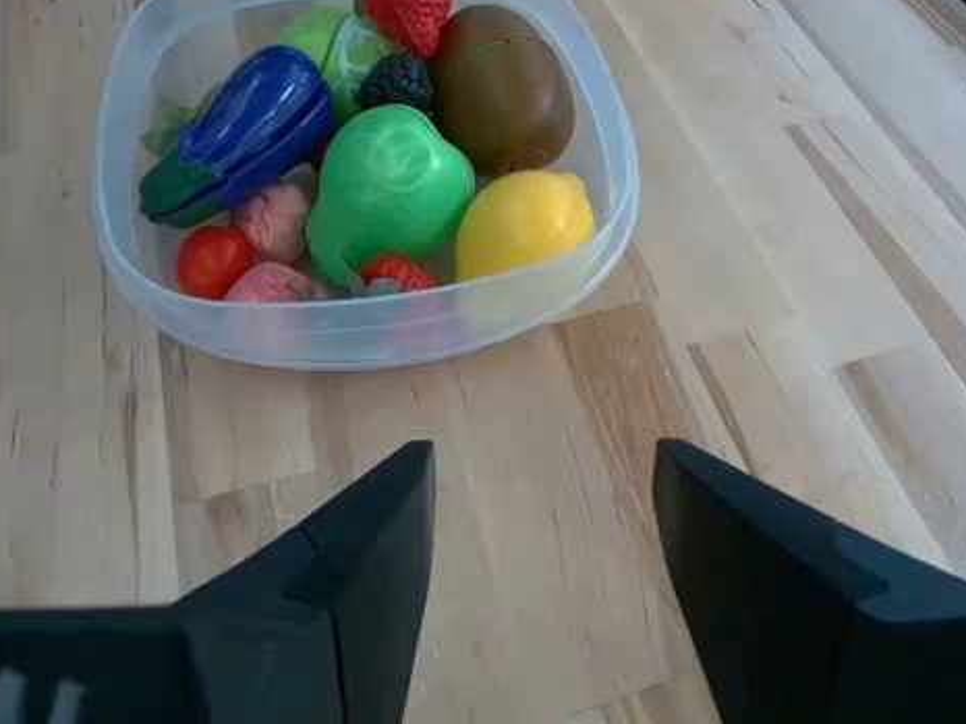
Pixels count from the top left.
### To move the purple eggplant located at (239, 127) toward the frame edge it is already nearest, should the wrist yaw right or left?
right

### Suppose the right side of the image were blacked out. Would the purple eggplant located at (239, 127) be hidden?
no

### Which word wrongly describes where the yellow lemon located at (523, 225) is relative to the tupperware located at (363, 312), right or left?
left

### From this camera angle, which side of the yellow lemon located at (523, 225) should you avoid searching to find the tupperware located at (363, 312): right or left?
right

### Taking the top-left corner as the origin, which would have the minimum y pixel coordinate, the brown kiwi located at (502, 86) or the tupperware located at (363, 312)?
the brown kiwi

